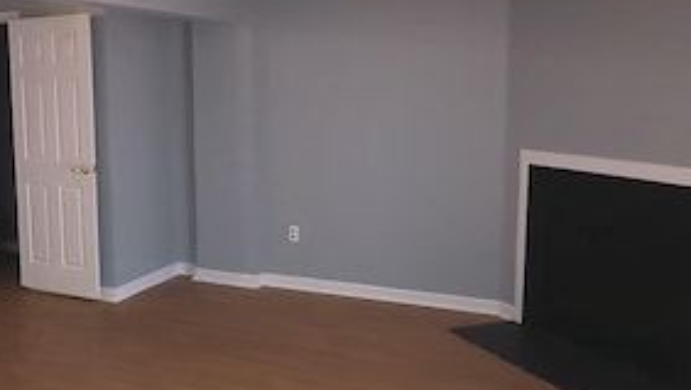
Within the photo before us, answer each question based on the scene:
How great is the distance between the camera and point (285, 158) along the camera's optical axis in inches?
204

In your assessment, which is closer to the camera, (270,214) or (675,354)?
(675,354)

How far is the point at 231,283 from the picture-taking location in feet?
17.6

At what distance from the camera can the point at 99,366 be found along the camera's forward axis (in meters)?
3.74

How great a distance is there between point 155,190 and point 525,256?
2599mm

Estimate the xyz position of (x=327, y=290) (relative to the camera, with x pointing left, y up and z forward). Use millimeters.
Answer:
(162, -685, 5230)

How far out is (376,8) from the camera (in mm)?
4819

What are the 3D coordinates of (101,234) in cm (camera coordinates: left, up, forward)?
(171, -28, 479)

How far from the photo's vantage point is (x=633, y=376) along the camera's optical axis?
3973 millimetres

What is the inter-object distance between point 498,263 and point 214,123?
7.20 ft

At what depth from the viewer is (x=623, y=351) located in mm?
4144

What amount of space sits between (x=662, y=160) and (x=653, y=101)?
0.94ft

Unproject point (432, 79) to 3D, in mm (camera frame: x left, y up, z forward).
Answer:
(-527, 747, 4785)

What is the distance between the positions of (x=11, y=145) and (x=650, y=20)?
496 centimetres

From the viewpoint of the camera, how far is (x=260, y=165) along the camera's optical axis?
17.3 ft

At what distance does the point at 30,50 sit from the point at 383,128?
8.25 feet

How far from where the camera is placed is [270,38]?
5061 millimetres

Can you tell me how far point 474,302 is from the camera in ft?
16.1

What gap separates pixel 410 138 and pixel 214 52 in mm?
1548

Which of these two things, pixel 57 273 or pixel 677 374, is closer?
pixel 677 374

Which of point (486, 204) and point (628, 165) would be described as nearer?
point (628, 165)
